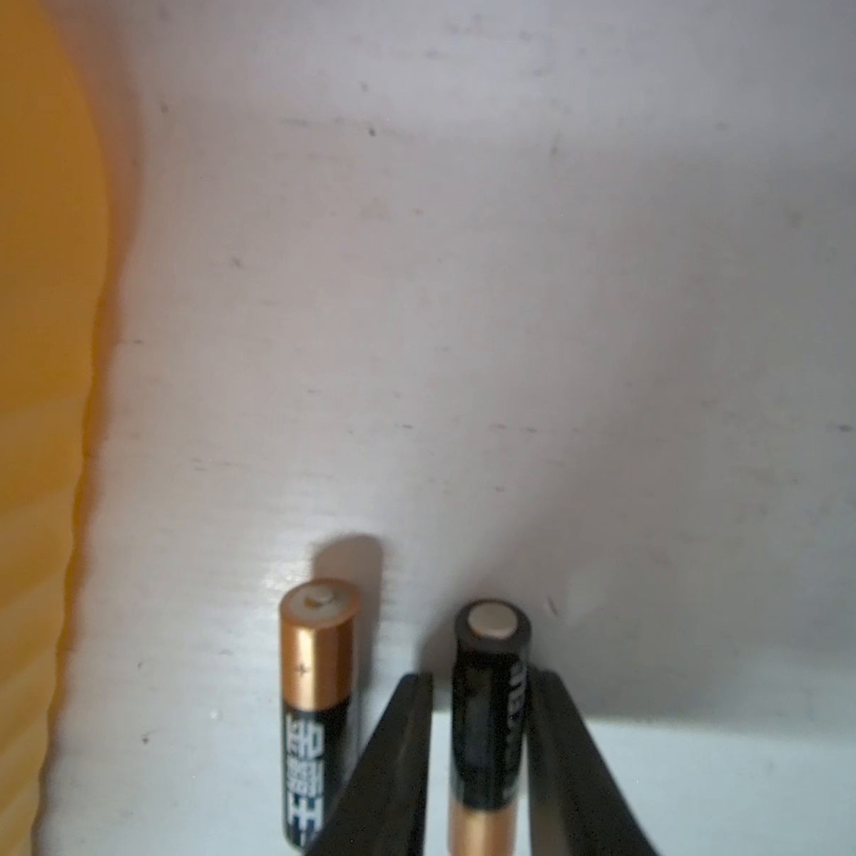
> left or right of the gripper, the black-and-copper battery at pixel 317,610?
That's left.
